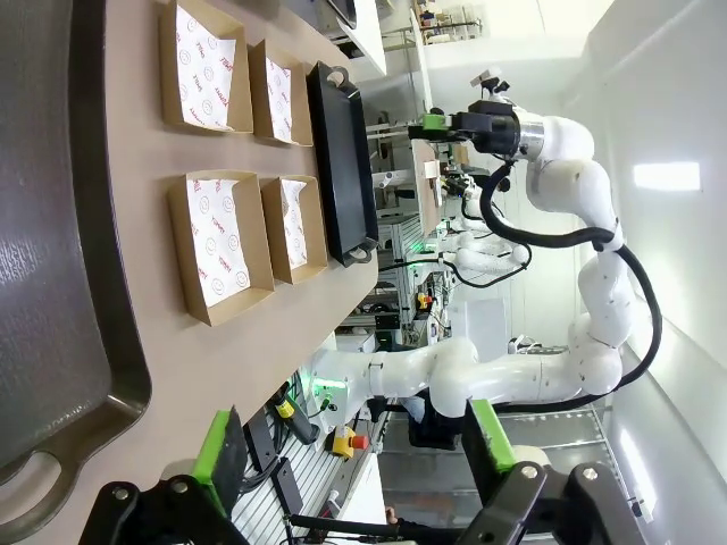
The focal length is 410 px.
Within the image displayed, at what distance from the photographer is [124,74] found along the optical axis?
286 mm

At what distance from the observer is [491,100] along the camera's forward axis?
0.616 metres

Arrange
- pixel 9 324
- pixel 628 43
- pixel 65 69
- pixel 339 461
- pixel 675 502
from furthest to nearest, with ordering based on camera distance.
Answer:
pixel 628 43
pixel 675 502
pixel 339 461
pixel 65 69
pixel 9 324

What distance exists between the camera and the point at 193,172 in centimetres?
35.6

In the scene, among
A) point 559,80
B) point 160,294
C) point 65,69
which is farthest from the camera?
point 559,80

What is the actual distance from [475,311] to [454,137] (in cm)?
234.8

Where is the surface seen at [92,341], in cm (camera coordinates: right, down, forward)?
(-19.9, 4.7, 25.6)

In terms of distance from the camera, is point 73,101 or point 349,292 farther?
point 349,292

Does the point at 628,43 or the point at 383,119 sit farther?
the point at 383,119

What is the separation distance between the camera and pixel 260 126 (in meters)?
0.513

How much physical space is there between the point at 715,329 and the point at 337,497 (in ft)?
7.942

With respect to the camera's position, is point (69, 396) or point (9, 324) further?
point (69, 396)

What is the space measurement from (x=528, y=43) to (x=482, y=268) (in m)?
2.937

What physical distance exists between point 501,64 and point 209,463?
4.708 meters

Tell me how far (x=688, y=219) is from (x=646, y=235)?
28.09 inches

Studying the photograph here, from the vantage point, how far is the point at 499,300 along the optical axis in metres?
2.783

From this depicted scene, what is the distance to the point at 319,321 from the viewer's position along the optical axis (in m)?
0.680

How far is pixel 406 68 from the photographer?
4.019 m

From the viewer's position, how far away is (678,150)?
2.170 meters

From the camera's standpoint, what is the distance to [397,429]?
159.01 inches

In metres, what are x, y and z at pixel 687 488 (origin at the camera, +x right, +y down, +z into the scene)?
(2.273, 1.478, 1.933)

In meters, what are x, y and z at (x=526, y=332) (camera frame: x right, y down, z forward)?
(1.738, 0.579, 4.113)

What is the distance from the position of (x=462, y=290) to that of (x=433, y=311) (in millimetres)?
307
